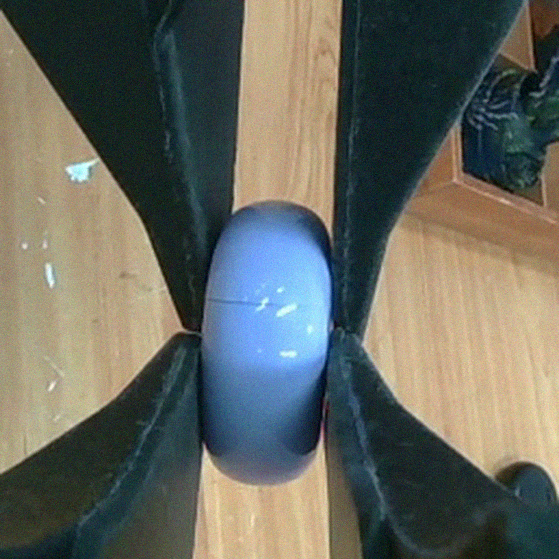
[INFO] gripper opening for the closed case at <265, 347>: 2.0 cm
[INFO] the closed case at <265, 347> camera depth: 12.6 cm
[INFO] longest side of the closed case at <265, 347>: 4.6 cm
